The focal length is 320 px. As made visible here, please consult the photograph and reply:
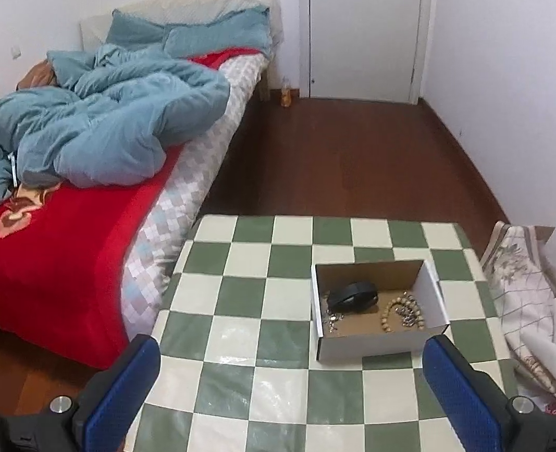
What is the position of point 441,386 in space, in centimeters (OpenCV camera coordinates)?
(5.5, 5.4, 8.8)

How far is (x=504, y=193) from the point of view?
1187mm

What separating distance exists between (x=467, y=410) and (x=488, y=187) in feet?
5.350

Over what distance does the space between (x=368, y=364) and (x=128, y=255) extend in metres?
0.451

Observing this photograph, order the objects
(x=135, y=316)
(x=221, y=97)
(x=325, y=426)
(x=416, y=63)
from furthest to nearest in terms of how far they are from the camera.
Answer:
(x=416, y=63) → (x=221, y=97) → (x=135, y=316) → (x=325, y=426)

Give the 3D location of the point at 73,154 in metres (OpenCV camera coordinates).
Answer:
(-0.493, -0.177, 0.642)

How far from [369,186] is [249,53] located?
40.73 inches

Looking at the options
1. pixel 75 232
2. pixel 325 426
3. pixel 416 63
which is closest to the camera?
pixel 325 426

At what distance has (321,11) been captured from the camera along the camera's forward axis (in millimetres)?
1889

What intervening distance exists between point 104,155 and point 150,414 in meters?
0.526

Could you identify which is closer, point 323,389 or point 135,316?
point 323,389

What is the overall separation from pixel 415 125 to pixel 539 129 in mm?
1185

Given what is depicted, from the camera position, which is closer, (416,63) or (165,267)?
(165,267)

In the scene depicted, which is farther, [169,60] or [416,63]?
[416,63]

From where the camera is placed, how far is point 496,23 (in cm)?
103.7

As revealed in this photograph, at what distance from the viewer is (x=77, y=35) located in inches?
76.43

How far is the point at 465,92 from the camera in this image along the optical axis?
4.934 ft

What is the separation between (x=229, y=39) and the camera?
1791 millimetres

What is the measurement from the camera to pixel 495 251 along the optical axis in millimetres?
797

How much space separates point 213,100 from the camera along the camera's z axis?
755mm

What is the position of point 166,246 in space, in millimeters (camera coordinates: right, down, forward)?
(-226, 39, 619)

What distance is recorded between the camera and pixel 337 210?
1359mm

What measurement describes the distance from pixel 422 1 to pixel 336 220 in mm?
2145
